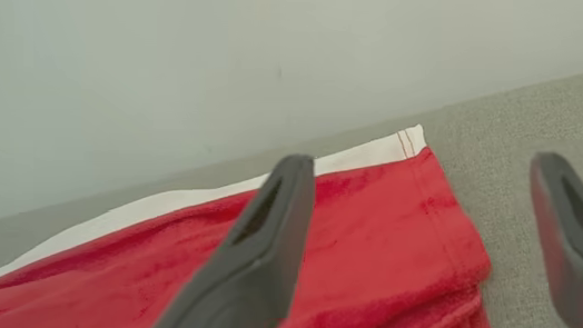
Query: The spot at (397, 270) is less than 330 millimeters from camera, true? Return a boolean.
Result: True
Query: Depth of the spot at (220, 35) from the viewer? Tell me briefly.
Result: 590 millimeters, roughly.
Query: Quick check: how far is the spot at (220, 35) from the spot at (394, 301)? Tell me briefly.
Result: approx 420 millimeters
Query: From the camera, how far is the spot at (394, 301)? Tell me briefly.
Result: Somewhere near 234 millimeters.
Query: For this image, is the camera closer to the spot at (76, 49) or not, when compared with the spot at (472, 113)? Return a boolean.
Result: False
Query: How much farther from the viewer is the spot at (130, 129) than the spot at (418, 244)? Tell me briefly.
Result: That's about 413 millimeters.
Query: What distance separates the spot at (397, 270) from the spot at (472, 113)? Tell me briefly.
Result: Close to 182 millimeters.
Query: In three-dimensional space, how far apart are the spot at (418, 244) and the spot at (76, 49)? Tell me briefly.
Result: They're about 489 millimeters apart.
